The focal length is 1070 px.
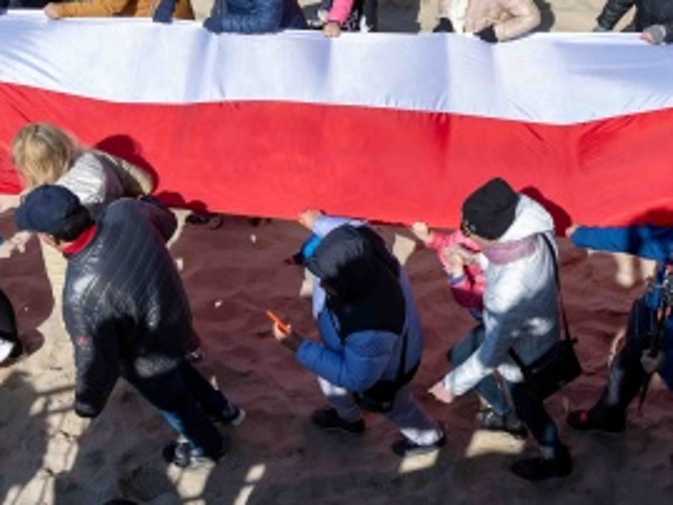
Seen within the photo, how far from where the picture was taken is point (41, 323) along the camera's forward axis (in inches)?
230

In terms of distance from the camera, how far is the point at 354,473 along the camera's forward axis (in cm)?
497

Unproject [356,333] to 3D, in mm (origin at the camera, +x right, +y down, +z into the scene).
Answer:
(78, 303, 3999)

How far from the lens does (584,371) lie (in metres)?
5.37

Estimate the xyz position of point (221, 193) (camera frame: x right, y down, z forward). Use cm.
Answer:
(-55, -28, 515)

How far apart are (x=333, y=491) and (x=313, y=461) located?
210 mm

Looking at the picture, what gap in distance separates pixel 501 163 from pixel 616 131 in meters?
0.58

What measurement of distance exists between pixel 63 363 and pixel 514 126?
261 centimetres

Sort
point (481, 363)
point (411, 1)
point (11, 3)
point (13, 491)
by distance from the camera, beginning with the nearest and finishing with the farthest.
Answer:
point (481, 363), point (13, 491), point (11, 3), point (411, 1)

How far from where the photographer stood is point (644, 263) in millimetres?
5852

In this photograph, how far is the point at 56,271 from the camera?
6.08 m

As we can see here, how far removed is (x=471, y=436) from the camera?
5071 millimetres

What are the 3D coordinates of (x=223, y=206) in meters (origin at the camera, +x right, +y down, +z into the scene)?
(-0.54, -0.22, 5.15)

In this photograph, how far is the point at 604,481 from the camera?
479 centimetres

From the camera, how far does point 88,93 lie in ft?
18.0

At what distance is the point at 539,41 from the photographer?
5.63 metres

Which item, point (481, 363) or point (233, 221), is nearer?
point (481, 363)

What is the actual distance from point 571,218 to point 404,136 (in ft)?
3.00

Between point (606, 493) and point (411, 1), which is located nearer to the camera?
point (606, 493)

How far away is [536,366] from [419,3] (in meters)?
4.44

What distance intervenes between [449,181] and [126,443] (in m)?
2.00

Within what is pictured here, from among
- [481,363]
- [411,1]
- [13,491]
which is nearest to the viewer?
[481,363]
